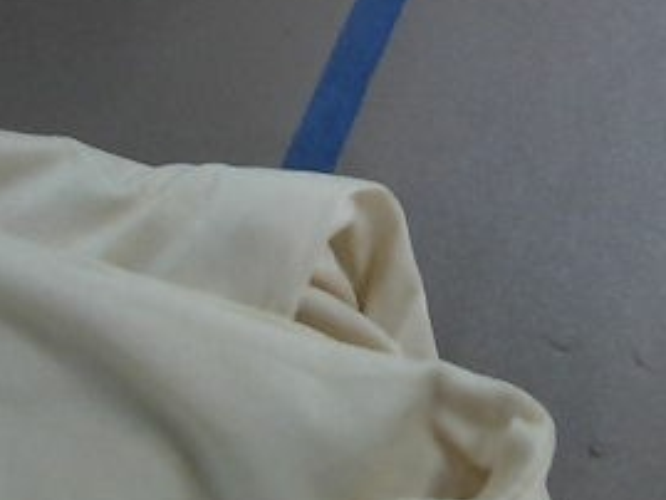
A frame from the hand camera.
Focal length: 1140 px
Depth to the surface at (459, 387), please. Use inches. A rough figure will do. 8 in
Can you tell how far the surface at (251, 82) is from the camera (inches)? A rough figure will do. 9 in
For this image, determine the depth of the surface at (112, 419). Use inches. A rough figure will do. 8 in
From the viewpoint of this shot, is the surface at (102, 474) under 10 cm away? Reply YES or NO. NO
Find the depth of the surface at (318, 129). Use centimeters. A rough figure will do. 23 cm
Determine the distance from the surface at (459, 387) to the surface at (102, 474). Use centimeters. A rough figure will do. 6 cm
